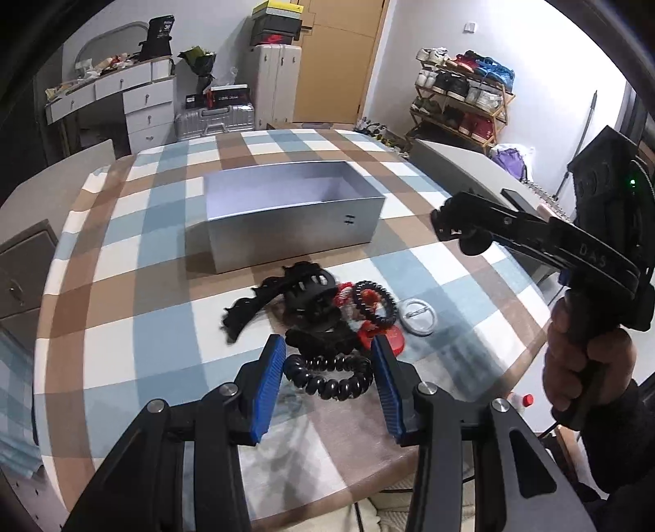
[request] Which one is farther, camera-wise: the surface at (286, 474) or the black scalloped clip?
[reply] the black scalloped clip
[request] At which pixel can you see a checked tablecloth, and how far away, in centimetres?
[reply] (164, 287), 21.0 centimeters
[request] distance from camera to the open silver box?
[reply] 22.6 centimeters
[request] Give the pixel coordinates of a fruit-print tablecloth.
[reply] not in this picture
